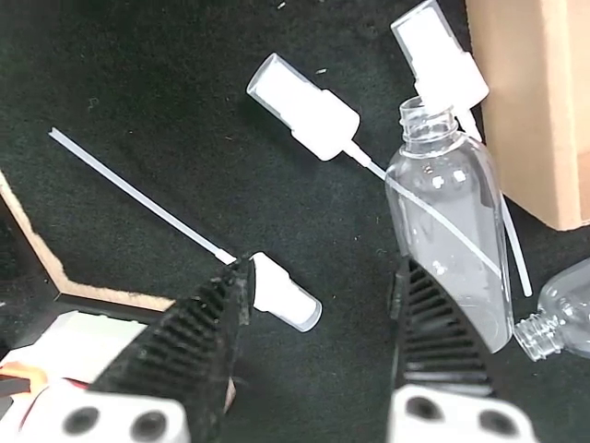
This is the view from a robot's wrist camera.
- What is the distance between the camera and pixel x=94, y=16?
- 16.4 cm
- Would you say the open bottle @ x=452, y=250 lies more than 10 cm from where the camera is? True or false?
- true
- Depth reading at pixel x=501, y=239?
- 17.0 cm
